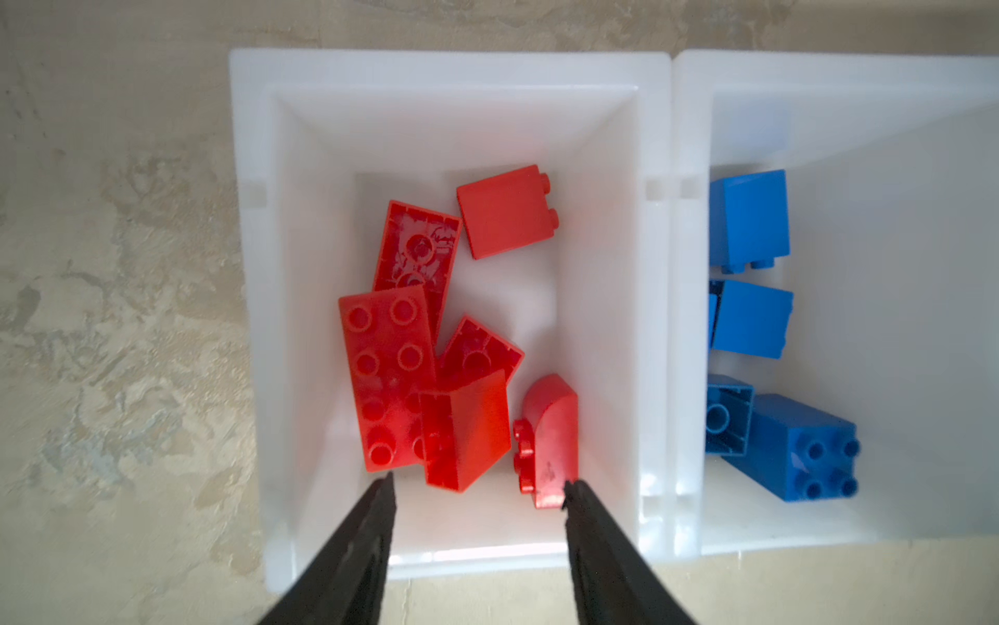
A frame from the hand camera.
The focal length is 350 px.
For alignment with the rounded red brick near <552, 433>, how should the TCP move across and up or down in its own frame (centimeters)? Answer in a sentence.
To center the rounded red brick near <552, 433> on the tool axis, the gripper moves 3.1 centimeters to the right and 2.6 centimeters down.

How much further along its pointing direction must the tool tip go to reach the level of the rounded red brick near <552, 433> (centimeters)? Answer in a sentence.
The approach-axis offset between the TCP and the rounded red brick near <552, 433> is 4.9 centimeters.

